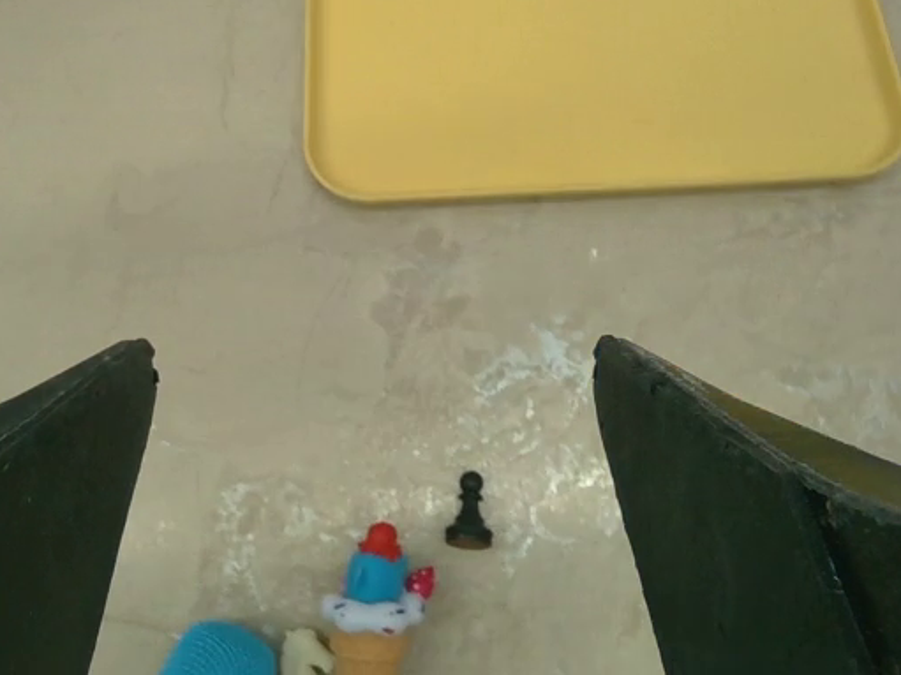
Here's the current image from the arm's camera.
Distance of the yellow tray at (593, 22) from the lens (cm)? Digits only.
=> 42.6
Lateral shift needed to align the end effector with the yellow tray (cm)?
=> right by 12.4
